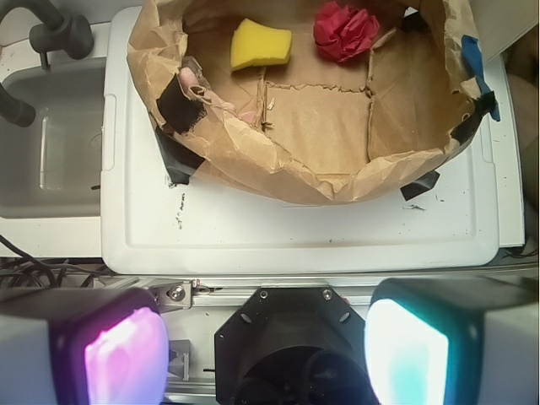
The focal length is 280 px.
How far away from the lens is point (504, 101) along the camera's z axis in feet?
0.93

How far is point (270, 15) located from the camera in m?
0.29

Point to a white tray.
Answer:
[294,240]

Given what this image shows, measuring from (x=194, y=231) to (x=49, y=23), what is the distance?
0.28 metres

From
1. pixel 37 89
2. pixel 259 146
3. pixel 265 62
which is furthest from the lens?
pixel 37 89

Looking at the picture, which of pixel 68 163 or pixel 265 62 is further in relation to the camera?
pixel 68 163

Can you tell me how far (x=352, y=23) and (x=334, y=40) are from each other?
0.82 inches

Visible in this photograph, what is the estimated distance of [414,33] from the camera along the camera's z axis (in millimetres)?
272

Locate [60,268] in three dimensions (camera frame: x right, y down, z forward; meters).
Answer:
(-0.227, 0.072, 0.309)

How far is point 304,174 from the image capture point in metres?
0.16

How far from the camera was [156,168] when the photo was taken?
0.945 feet

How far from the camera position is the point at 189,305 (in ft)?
0.90

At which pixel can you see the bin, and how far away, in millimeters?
(288, 172), 160 millimeters

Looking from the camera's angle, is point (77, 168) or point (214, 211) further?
point (77, 168)

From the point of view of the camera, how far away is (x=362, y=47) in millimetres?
258

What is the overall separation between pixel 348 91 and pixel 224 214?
0.584ft

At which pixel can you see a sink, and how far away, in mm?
[41, 143], 370 mm

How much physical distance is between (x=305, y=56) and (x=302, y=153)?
0.349 ft

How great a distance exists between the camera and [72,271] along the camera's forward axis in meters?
0.31

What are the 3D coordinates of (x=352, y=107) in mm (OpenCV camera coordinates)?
(97, -100, 278)
